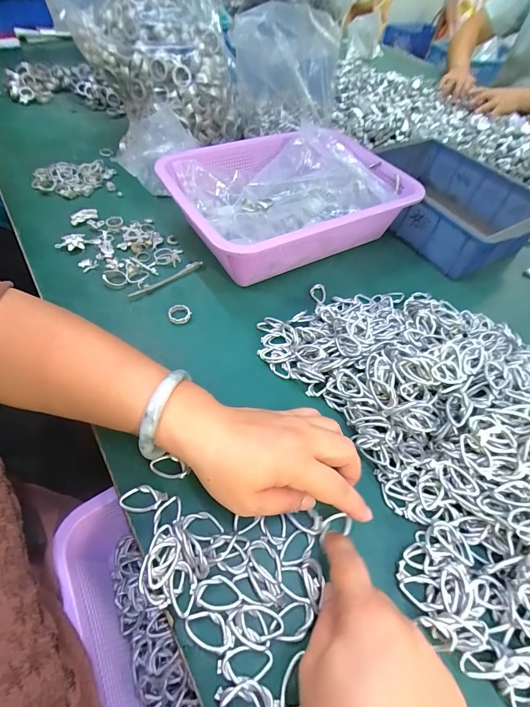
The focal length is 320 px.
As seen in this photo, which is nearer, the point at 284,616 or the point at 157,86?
the point at 284,616

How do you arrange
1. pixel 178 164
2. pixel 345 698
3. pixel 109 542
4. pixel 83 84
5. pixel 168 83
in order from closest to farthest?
pixel 345 698 < pixel 109 542 < pixel 178 164 < pixel 168 83 < pixel 83 84

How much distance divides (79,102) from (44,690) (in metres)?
0.924

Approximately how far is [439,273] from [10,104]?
87.5cm

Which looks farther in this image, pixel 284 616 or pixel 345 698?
pixel 284 616

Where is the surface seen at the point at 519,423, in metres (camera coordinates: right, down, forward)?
(0.201, 0.055, 0.256)

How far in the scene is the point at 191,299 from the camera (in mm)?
385

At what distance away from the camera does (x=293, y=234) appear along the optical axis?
0.342 metres

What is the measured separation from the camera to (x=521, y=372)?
0.942 feet

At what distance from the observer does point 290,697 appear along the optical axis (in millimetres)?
198

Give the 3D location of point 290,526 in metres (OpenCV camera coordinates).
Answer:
(0.020, 0.135, 0.253)

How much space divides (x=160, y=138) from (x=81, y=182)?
0.154 metres

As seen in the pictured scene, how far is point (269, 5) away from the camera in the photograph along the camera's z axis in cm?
43.6

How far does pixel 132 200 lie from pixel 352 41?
1004 mm

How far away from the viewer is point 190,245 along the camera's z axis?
444mm

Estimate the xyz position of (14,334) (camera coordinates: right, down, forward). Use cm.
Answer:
(-17.1, -1.3, 22.1)

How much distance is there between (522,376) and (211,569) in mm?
299

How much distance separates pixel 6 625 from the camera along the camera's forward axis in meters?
0.152

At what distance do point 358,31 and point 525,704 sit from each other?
142.3cm

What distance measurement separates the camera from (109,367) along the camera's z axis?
236 millimetres

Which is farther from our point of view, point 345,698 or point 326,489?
point 326,489

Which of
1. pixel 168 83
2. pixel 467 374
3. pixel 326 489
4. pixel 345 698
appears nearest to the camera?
pixel 345 698

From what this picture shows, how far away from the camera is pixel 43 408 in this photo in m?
0.255
